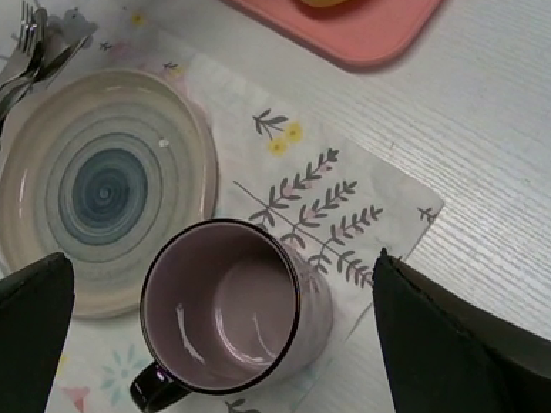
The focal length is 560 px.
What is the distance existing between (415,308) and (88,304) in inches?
12.86

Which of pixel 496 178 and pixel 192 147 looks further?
pixel 192 147

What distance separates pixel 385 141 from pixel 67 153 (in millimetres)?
245

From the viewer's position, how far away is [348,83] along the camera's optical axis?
0.38 m

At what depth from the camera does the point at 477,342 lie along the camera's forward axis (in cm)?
9.1

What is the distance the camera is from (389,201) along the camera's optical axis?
35.3 cm

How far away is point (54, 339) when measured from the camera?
131 mm

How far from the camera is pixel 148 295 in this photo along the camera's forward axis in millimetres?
299

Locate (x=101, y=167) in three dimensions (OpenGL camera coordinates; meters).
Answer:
(-0.133, 0.030, -0.421)

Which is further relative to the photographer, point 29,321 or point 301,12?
point 301,12

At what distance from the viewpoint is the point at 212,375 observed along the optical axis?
30.9cm

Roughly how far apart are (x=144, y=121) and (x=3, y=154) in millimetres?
122

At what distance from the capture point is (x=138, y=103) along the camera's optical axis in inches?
16.59

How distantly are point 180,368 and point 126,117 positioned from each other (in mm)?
212

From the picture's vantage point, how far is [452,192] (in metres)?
0.34

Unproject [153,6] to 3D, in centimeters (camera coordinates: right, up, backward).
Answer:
(-10.0, 16.3, -44.9)

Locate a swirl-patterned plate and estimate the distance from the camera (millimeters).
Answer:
(20, 234), 431 millimeters

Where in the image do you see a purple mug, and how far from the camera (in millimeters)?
[232, 306], 363 millimeters

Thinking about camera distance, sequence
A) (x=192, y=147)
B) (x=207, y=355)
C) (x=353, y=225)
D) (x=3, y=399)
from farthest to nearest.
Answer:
(x=192, y=147)
(x=353, y=225)
(x=207, y=355)
(x=3, y=399)
